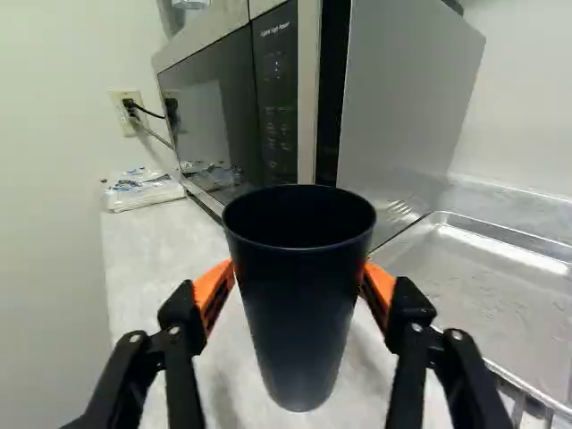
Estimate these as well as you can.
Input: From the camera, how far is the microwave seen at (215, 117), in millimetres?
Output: 296 millimetres from the camera.
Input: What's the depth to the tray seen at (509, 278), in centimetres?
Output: About 30.4 centimetres from the camera.
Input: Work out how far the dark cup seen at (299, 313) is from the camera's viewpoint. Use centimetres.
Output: The dark cup seen at (299, 313) sits about 10.8 centimetres away.
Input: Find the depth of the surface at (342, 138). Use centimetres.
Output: I'd say 18.4 centimetres.
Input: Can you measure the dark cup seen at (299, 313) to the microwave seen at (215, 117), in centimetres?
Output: Somewhere around 29.2 centimetres.
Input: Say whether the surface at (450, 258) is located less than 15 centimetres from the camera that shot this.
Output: no
